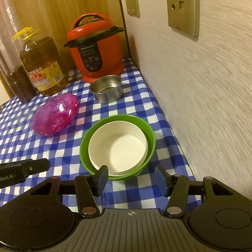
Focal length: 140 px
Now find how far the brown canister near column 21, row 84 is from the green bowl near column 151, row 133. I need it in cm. 70.9 centimetres
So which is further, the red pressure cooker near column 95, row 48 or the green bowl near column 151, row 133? the red pressure cooker
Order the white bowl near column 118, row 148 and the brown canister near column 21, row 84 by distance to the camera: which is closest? the white bowl
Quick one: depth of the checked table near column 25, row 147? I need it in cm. 42.9 centimetres
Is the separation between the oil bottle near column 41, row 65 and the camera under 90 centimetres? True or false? true
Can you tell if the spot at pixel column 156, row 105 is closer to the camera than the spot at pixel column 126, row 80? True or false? true
